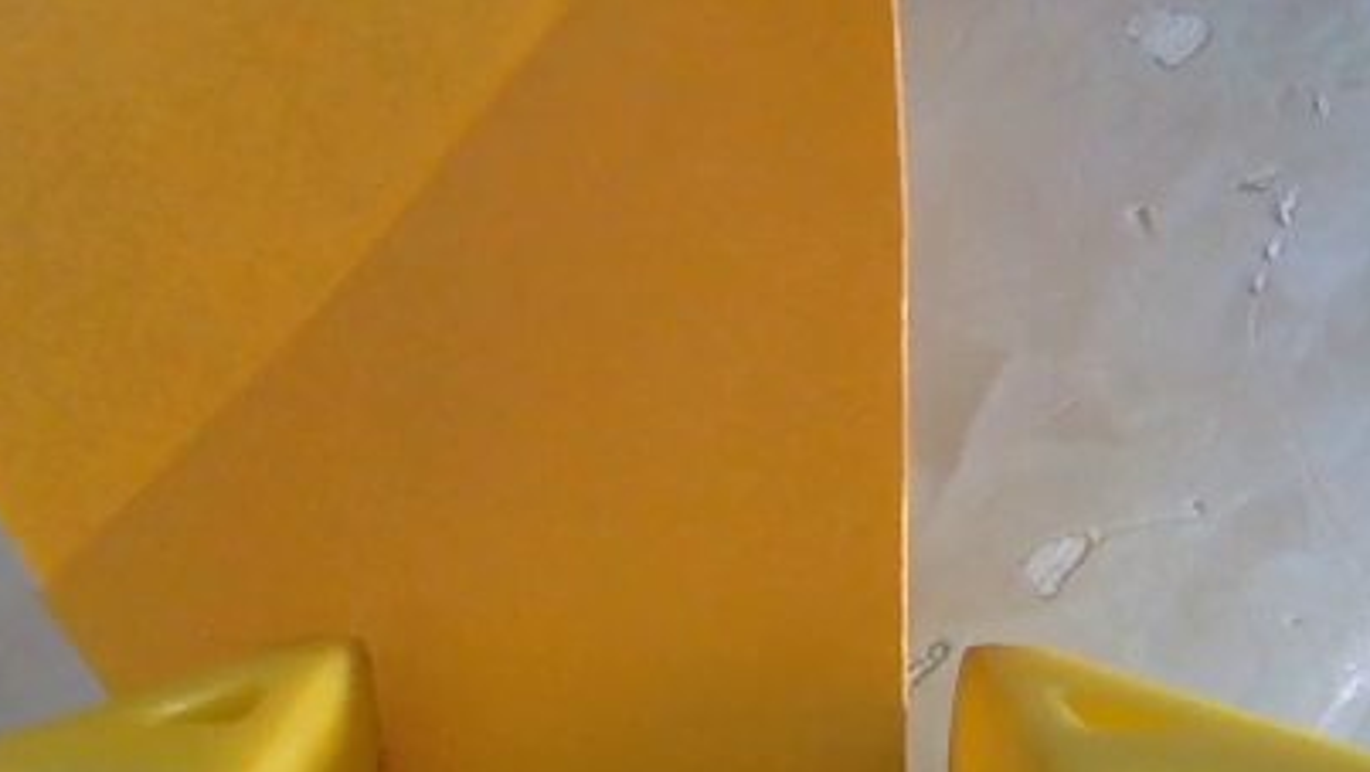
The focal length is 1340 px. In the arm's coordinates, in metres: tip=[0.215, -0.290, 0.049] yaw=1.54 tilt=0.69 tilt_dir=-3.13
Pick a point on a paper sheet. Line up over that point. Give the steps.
Paper sheet: pixel (443, 249)
Where the gripper would land: (665, 710)
Error right in the image ≈ -0.016 m
Error up in the image ≈ 0.032 m
Image right, in the arm's axes = (cos(yaw), sin(yaw)) = (cos(1.54), sin(1.54)) = (0.031, 1.000)
Image up, in the arm's axes = (-sin(yaw), cos(yaw)) = (-1.000, 0.031)
Move = error right × image right + error up × image up = -0.016 × (0.031, 1.000) + 0.032 × (-1.000, 0.031) = (-0.032, -0.015) m
Goal = tip + move = (0.215, -0.290) + (-0.032, -0.015) = (0.183, -0.305) m
Distance to move = √((-0.032)² + (-0.015)²) = 0.035 m
Lined up before the move (within 0.02 m)? 0.035 ≥ 0.02, so no
